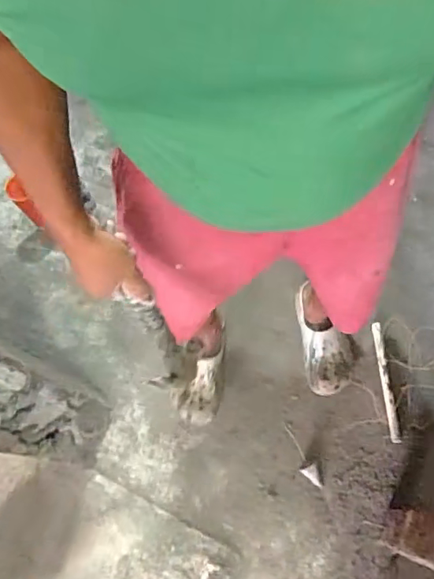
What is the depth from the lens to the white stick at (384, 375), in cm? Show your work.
Opposite edges: (375, 321), (396, 444)
Real size across the line of sight ≈ 30.6 cm
Apparent size = sqrt((396 - 375)^2 + (444 - 321)^2) = 125 px
Focal length ≈ 510 px
Depth = focal length * real size / apparent size = 510 * 30.6 / 125 = 124.8 cm
